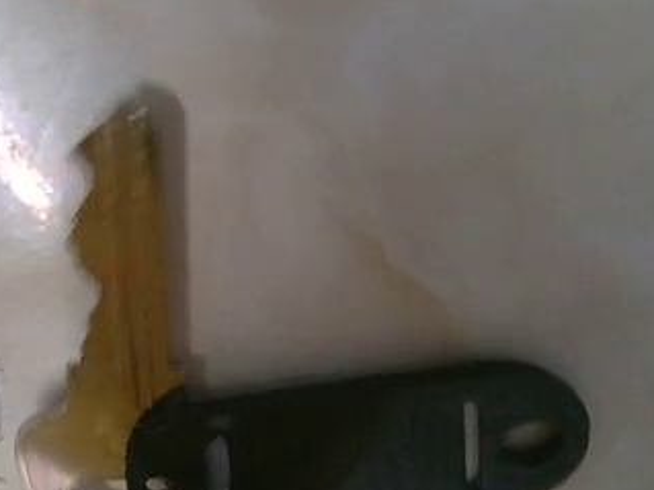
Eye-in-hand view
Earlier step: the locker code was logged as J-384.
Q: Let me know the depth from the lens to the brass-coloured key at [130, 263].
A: 75 mm
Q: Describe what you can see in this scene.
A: A brass-coloured key with a jagged edge lies on a pale, glossy surface. A dark, rounded plastic piece with slots and a hole lies beside it, partly covering the key's head and running off the bottom of the view.
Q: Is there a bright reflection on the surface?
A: Yes, there is a bright shiny patch on the surface at the left side of the photo.
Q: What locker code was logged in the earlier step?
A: The locker code logged was J-384.
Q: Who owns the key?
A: Can't tell from the photo.
